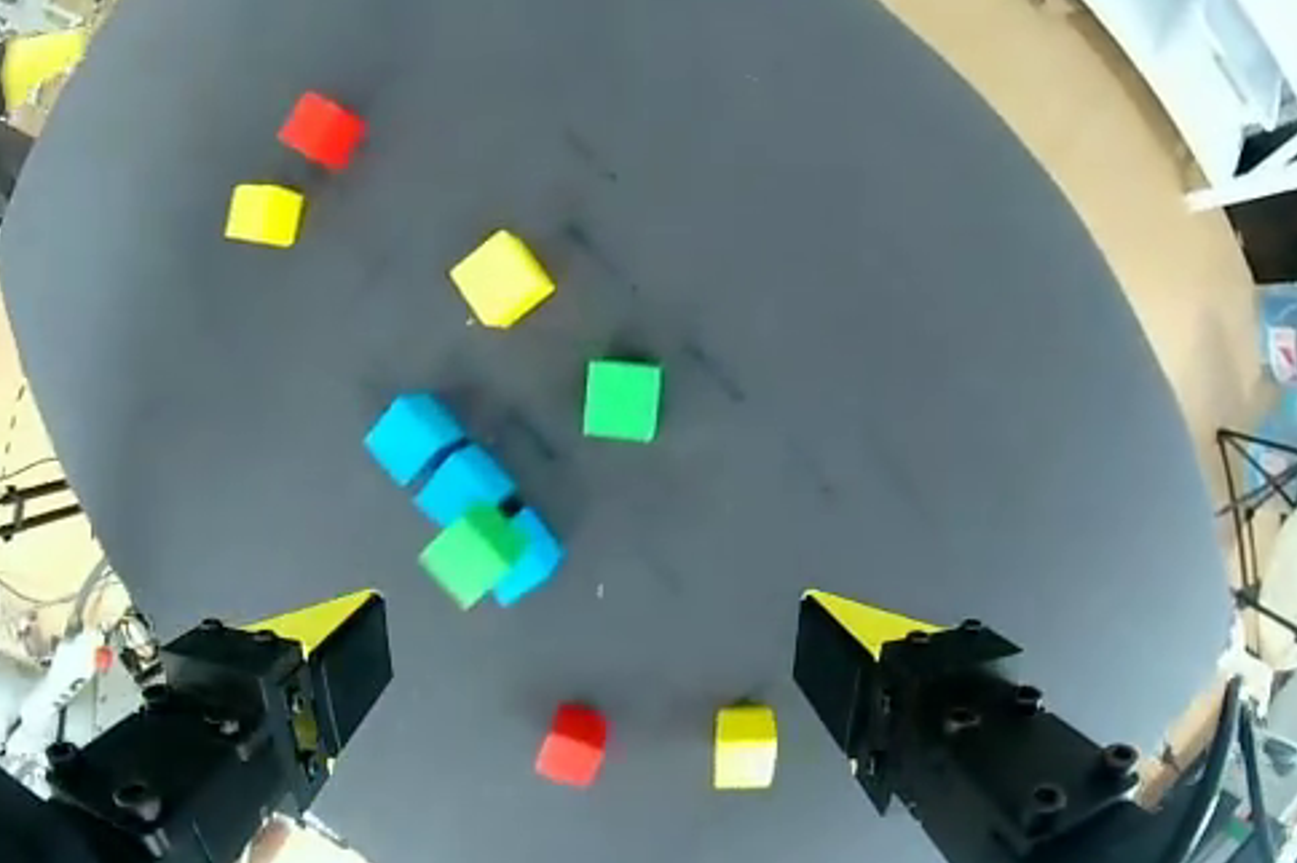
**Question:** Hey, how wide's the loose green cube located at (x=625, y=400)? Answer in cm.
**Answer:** 3.1 centimeters

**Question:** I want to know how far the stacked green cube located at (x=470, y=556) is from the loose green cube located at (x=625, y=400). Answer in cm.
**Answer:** 9.1 centimeters

